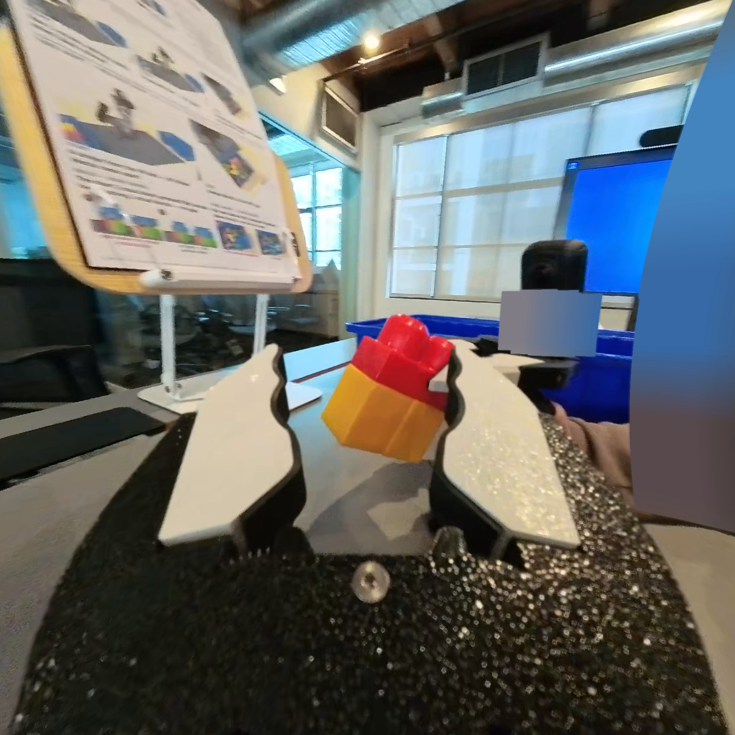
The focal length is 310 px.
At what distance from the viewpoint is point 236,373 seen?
0.11m

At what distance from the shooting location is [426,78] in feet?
11.64

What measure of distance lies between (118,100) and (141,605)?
467 mm

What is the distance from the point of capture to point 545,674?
0.04 metres

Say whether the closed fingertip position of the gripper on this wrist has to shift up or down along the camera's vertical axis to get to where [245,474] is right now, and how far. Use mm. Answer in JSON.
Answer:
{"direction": "down", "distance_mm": 34}

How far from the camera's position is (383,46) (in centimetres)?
304.5

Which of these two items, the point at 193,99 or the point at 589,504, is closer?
the point at 589,504

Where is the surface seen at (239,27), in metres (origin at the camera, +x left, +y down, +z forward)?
(1.027, -2.726, 2.474)

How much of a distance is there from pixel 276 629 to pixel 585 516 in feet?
0.20

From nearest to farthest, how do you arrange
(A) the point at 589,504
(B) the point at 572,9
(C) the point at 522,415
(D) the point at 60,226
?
(A) the point at 589,504 → (C) the point at 522,415 → (D) the point at 60,226 → (B) the point at 572,9

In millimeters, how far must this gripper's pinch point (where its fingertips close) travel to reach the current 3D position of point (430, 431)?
76

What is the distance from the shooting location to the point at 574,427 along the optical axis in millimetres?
248

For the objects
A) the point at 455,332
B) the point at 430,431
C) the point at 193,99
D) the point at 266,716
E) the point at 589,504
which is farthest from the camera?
the point at 455,332

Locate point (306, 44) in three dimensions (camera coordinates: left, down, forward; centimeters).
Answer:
(47.9, -253.1, 242.0)

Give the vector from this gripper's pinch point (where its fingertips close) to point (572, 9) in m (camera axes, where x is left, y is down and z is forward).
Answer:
(-1.757, -3.060, 2.499)

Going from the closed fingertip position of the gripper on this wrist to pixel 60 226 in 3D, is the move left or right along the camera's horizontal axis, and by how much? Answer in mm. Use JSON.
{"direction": "left", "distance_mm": 267}

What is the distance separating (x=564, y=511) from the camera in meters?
0.06

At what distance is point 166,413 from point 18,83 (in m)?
0.32

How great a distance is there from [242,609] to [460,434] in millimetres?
59

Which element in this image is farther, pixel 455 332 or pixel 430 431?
pixel 455 332

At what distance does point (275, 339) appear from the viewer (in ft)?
13.49

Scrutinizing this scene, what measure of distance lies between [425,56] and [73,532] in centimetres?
492.0

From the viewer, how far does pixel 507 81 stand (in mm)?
2744

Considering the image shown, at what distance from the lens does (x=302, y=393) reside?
1.512 feet

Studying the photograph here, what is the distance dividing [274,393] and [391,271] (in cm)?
479.0

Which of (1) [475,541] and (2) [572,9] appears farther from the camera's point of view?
(2) [572,9]

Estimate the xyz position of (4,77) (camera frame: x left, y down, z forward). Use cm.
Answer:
(29.6, -23.7, 25.2)
